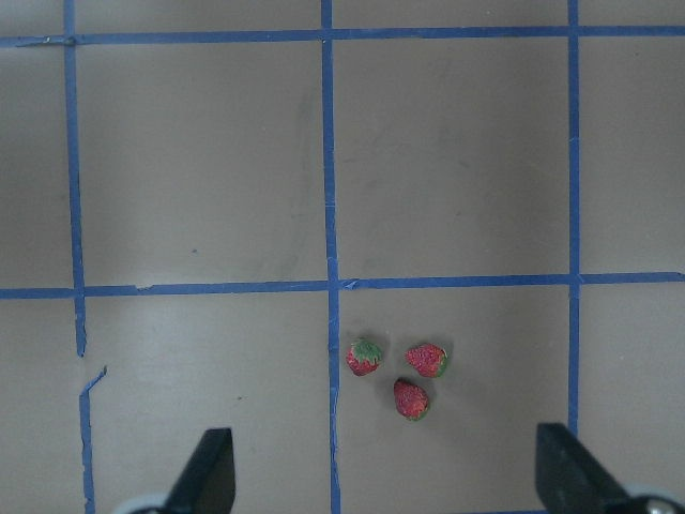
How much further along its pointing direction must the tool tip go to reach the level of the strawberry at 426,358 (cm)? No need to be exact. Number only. 30
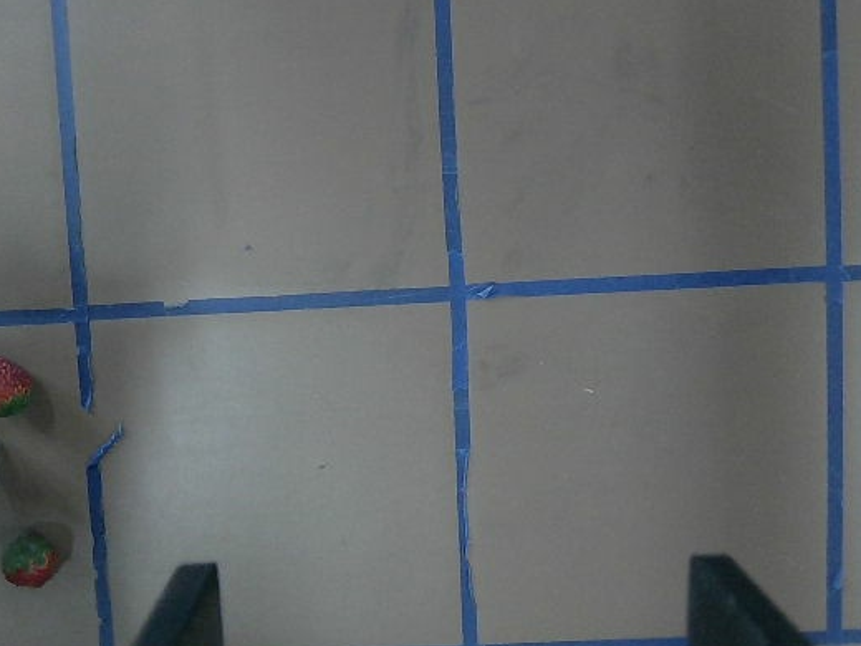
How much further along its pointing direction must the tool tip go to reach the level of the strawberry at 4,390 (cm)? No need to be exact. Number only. 32
